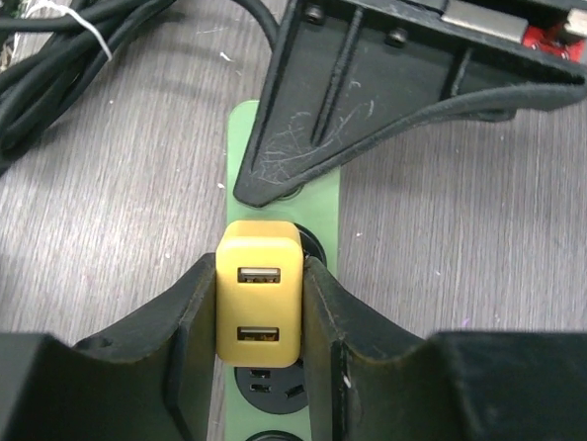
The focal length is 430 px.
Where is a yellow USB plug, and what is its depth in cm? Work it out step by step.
Pixel: (258, 250)
Endpoints: (259, 220), (259, 366)
Span in the image = 366 - 220 = 146 px
Actual span ≈ 4.4 cm
Depth = focal length * actual span / span in the image = 430 * 4.4 / 146 = 13.0 cm
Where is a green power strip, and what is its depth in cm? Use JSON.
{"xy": [307, 209], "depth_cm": 17.0}
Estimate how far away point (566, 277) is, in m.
0.276
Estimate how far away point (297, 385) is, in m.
0.175
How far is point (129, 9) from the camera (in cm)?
21.0
